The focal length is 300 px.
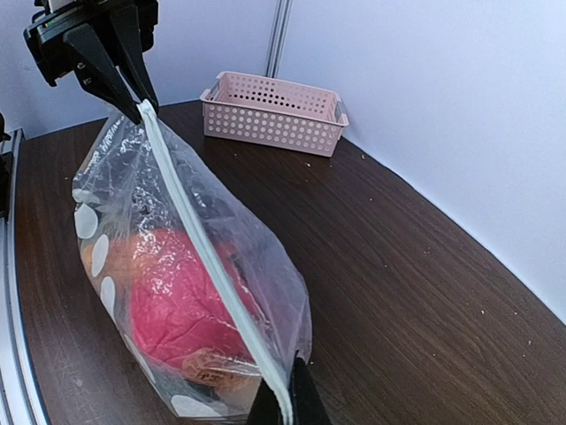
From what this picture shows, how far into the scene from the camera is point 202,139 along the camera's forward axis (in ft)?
1.897

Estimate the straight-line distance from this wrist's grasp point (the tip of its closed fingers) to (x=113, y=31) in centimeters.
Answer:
21.5

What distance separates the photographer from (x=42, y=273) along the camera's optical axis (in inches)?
11.23

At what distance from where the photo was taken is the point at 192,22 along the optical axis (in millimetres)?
620

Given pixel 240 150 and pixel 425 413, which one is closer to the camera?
pixel 425 413

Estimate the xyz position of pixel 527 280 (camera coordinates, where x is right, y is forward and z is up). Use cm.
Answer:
(48.8, 46.2, -14.1)

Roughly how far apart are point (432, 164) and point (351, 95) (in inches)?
10.33

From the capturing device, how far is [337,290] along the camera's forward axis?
371mm

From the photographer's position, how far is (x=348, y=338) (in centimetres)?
32.1

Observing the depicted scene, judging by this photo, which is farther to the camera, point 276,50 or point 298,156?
point 276,50

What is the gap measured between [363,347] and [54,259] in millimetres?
402

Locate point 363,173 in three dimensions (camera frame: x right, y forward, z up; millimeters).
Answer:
(155, 598, 75)

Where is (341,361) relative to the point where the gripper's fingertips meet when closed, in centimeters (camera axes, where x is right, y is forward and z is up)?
(5.8, 20.7, -11.1)

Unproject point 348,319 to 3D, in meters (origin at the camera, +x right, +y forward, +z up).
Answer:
(0.074, 0.342, -0.131)

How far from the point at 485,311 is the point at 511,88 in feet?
1.273

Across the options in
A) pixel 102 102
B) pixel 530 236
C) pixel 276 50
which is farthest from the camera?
pixel 276 50

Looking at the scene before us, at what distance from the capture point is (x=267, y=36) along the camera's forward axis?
2.583ft

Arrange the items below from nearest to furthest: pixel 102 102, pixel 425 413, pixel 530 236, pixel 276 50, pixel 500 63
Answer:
pixel 425 413, pixel 500 63, pixel 530 236, pixel 102 102, pixel 276 50

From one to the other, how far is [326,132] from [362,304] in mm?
341

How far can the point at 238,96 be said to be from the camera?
720mm

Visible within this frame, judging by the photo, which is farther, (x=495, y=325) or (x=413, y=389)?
(x=495, y=325)

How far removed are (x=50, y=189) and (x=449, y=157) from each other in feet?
2.443

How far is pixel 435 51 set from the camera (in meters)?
0.493

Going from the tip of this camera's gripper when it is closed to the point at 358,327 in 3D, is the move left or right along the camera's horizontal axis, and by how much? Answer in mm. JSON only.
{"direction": "right", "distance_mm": 84}

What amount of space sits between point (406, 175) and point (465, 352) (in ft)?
1.371

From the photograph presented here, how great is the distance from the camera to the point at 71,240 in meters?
0.333

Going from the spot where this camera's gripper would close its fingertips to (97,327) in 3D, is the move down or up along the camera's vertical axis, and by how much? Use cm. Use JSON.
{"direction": "down", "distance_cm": 7.1}
